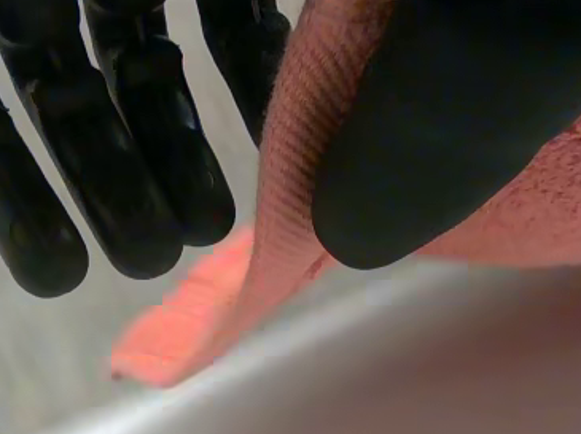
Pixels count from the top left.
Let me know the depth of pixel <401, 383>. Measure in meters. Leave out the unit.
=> 0.40
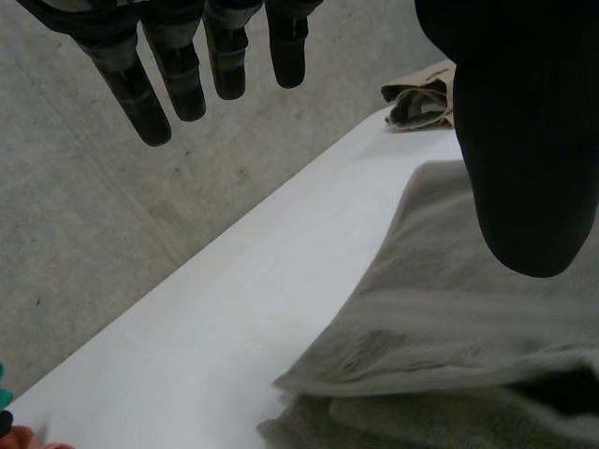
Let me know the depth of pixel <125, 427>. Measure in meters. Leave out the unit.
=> 0.34
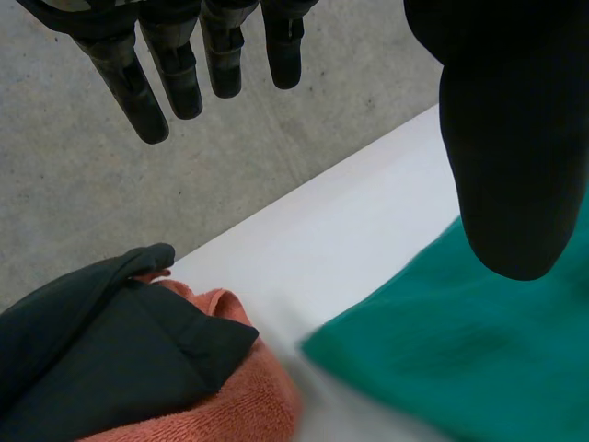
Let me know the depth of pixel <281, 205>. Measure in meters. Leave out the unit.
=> 0.65
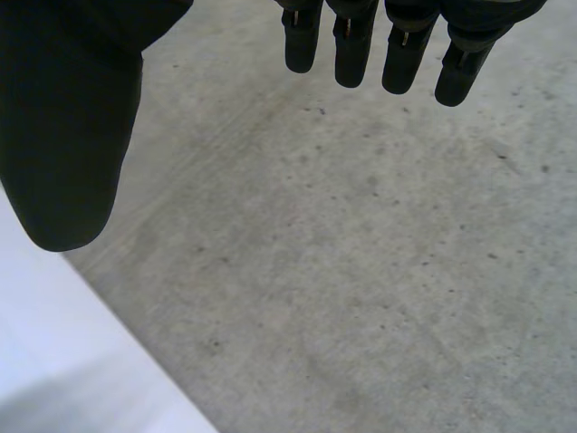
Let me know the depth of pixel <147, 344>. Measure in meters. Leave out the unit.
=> 0.51
